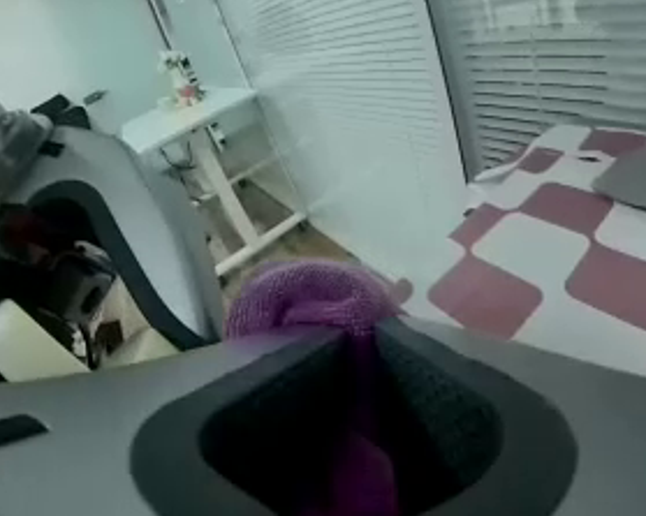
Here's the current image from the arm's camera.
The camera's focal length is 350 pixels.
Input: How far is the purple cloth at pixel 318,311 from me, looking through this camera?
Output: 0.115m
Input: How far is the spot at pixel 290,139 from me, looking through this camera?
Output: 1.363m
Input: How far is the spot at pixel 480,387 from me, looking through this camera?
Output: 0.072m
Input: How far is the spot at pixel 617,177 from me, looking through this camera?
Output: 0.283m
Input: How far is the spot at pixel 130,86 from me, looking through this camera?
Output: 2.532m
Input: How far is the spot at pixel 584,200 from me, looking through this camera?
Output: 0.296m
